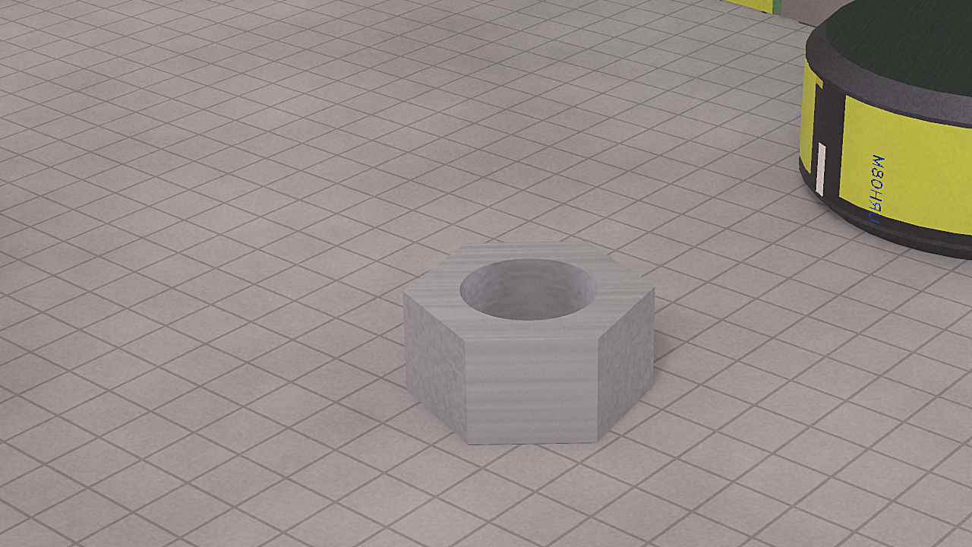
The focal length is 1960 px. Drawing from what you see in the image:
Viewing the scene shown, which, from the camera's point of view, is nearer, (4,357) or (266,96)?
(4,357)

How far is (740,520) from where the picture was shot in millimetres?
314

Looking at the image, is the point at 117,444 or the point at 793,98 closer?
the point at 117,444

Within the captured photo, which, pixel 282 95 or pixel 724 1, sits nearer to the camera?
pixel 282 95

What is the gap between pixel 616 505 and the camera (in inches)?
12.54

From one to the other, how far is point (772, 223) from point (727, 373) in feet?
0.220

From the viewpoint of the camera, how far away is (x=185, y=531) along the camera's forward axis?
314 millimetres

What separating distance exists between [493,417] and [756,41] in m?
0.217

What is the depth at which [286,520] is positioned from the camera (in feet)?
1.038

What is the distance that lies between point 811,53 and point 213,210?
0.437 ft

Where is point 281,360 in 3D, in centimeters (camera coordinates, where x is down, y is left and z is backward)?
(1.6, 3.8, -36.5)

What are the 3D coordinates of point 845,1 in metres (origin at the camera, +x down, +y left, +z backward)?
(-0.072, -0.095, -0.517)

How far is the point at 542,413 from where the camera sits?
33.3cm

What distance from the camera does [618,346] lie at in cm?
33.5

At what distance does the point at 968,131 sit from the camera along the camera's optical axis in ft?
1.255

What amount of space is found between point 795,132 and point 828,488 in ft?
0.512

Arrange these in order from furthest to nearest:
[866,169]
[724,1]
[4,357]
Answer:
[724,1], [866,169], [4,357]

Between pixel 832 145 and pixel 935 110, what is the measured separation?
0.028 meters

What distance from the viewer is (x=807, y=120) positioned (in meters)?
0.419

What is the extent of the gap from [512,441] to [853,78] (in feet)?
0.384

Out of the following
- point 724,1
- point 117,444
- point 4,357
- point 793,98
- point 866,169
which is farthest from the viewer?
point 724,1

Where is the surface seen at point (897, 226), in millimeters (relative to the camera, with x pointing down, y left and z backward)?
(-10, -84, -399)

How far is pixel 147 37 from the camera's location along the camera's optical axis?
0.531 meters
